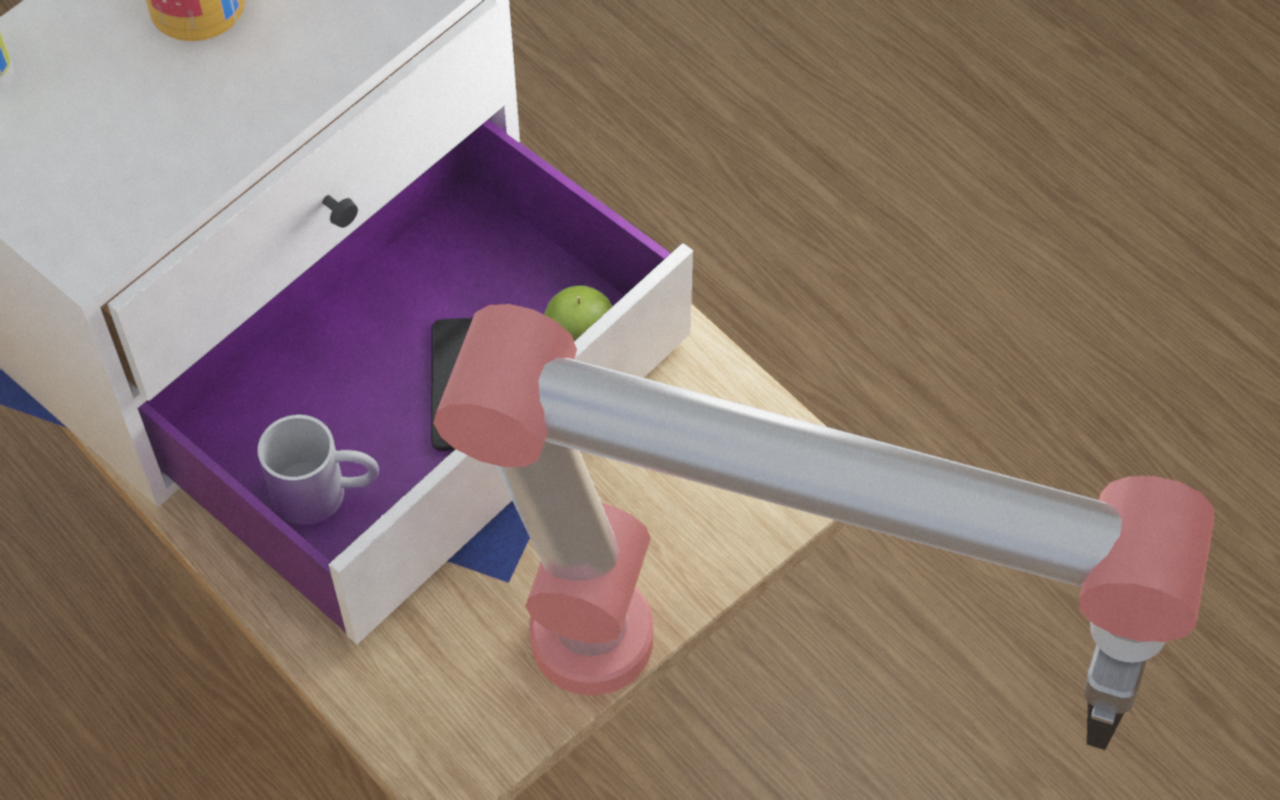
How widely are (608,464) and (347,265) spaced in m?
0.325

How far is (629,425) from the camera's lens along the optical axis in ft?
5.423

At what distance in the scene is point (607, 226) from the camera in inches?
83.82

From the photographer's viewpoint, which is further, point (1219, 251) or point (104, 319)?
point (1219, 251)

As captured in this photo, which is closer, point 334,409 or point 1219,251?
point 334,409

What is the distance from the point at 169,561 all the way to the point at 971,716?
983 mm

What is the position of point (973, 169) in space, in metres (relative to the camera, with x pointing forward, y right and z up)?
(3.080, 0.452, 0.312)

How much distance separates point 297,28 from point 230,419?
1.260 feet

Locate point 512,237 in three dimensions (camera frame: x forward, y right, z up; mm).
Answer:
(2239, -126, 160)

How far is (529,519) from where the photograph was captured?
5.893ft

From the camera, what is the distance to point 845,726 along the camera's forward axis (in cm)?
265.2

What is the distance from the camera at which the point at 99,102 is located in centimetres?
193.4

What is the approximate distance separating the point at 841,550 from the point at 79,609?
0.924m

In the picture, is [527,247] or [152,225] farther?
[527,247]

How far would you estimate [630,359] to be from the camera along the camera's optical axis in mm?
2102

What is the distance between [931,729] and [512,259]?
817 millimetres

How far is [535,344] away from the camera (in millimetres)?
1670

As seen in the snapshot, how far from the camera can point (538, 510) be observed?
1776 millimetres

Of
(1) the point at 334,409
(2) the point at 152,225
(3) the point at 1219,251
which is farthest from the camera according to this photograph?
(3) the point at 1219,251

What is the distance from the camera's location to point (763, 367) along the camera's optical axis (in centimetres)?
291.4

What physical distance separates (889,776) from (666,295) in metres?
0.802

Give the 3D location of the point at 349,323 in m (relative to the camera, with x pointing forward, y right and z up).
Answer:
(2.186, -0.279, 0.074)

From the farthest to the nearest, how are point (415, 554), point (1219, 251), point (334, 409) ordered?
point (1219, 251)
point (334, 409)
point (415, 554)
